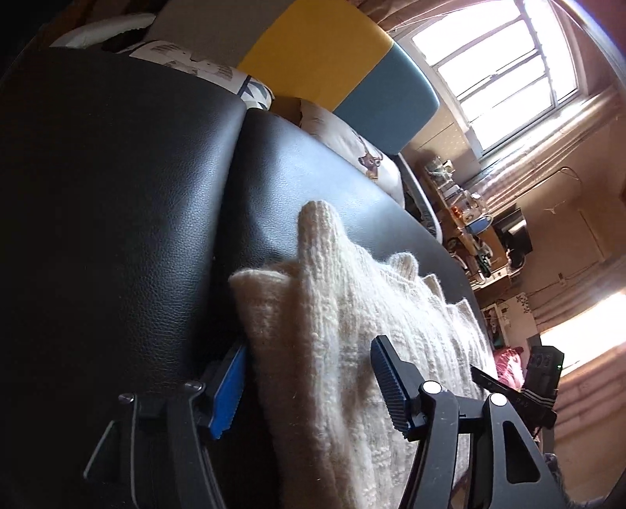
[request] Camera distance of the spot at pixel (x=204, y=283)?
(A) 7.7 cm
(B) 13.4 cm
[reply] B
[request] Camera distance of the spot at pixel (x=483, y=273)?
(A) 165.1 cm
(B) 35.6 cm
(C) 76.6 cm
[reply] A
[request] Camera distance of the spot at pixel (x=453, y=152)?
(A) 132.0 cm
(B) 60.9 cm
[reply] A
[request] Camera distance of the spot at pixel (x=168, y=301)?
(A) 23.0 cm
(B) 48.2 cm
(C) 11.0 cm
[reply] C
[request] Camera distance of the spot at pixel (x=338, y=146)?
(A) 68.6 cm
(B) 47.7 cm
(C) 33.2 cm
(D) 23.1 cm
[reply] A
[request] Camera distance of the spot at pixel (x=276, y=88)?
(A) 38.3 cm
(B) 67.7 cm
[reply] B
